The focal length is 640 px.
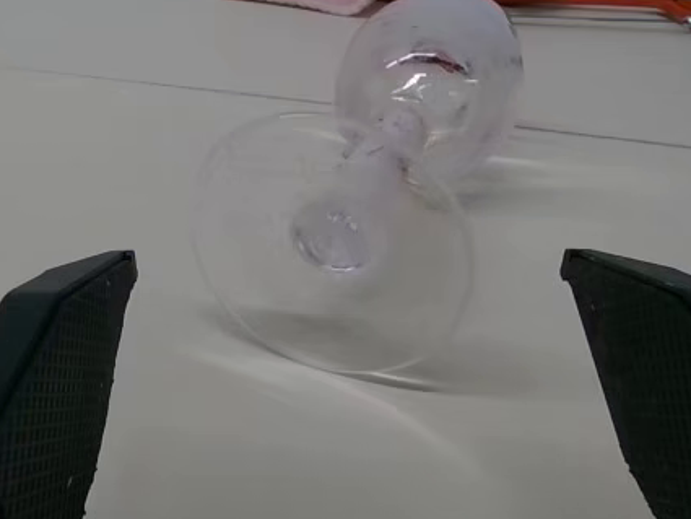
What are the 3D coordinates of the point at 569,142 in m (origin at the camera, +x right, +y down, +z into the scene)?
(0.105, -0.055, 0.309)

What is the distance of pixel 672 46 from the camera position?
0.488m

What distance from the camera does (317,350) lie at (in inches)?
6.96

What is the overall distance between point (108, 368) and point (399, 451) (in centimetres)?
8.4

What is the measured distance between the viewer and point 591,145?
30.8cm

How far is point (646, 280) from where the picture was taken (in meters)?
0.086

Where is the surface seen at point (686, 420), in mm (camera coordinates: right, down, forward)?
(38, 18, 78)

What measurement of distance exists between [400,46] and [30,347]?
0.190 meters

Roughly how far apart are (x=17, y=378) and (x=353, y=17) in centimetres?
45.9

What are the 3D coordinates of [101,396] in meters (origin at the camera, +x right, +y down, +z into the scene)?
(-0.032, 0.018, 0.084)

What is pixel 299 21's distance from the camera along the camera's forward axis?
457 millimetres

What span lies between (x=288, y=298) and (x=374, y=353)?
31 millimetres

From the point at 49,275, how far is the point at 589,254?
0.080 meters

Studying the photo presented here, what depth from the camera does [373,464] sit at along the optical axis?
0.148 m

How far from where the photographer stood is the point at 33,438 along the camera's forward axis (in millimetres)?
64

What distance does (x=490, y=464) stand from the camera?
147 millimetres

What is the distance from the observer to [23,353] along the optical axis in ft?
0.211
